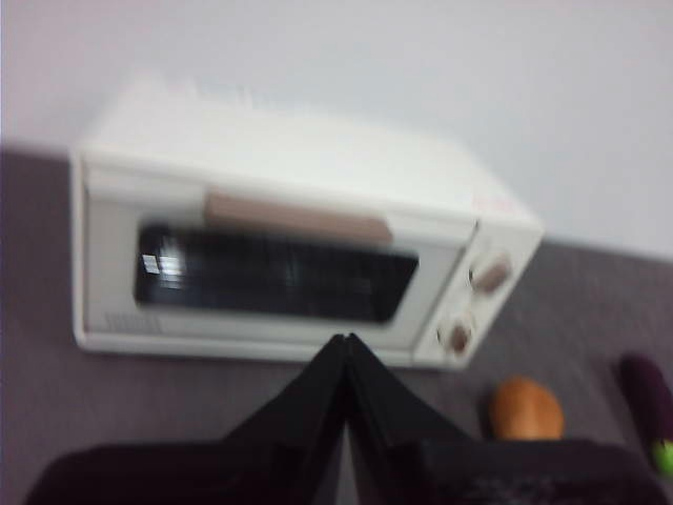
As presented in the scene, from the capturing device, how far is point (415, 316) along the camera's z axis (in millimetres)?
441

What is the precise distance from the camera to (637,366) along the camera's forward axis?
0.566 m

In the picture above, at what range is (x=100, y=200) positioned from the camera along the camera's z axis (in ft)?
1.053

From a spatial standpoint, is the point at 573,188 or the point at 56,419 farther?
the point at 573,188

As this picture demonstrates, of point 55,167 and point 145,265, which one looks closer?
point 145,265

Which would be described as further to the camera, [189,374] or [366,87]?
[366,87]

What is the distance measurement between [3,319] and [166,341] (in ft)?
0.504

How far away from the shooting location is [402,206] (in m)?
0.358

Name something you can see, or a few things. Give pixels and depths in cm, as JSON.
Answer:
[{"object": "potato", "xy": [526, 411], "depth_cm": 42.4}, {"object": "oven", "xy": [285, 254], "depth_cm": 38.0}]

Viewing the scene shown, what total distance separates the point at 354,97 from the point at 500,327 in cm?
38.3

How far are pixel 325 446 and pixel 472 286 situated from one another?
1.150ft

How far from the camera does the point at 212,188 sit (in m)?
0.323

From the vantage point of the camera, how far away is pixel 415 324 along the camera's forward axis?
17.63 inches

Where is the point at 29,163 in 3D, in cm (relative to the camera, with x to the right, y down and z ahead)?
(-42.3, -12.1, 64.5)

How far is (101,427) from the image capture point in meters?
0.366

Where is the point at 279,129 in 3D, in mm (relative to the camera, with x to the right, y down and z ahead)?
(-57, -107, 416)

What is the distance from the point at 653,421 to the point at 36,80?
84.9cm

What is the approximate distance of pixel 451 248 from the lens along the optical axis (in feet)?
1.301
